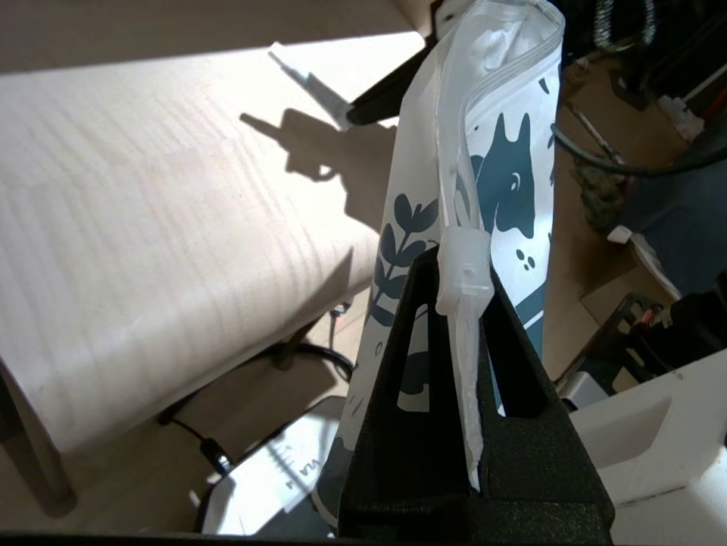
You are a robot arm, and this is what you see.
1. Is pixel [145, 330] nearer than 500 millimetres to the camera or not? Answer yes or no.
yes
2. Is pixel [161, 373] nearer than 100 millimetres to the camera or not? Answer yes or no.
no
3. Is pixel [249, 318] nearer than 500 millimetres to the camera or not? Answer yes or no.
yes
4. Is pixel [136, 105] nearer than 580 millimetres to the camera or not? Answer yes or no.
yes
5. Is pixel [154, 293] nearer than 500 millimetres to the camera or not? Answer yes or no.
yes
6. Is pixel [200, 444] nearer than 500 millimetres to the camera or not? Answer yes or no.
no
